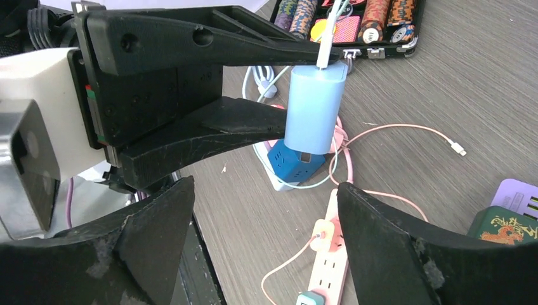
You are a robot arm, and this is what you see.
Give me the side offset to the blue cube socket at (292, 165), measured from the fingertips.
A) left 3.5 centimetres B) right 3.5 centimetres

B) right 3.5 centimetres

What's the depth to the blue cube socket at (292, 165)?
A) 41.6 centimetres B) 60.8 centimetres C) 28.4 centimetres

A) 41.6 centimetres

